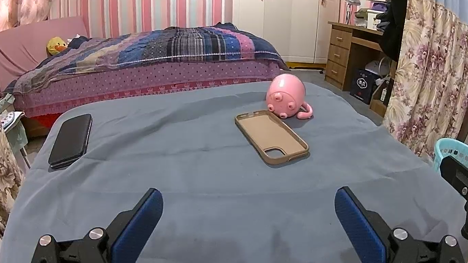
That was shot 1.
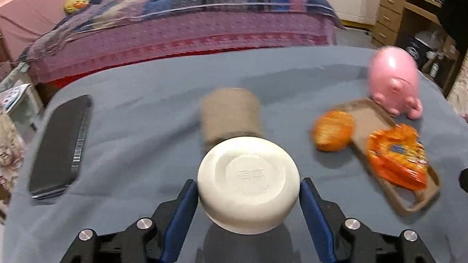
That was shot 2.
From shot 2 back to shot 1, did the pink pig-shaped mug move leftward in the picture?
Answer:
yes
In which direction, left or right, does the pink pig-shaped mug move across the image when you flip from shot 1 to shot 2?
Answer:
right
